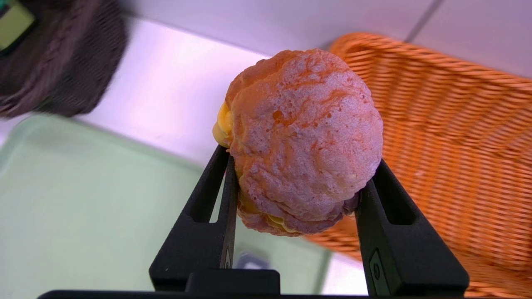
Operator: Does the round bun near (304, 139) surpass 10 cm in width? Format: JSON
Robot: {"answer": false}
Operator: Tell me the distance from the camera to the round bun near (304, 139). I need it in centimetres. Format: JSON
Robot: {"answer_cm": 9.2}
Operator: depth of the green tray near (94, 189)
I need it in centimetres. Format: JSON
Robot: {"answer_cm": 29.7}
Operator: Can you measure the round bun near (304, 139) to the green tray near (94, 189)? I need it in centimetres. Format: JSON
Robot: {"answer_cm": 29.4}
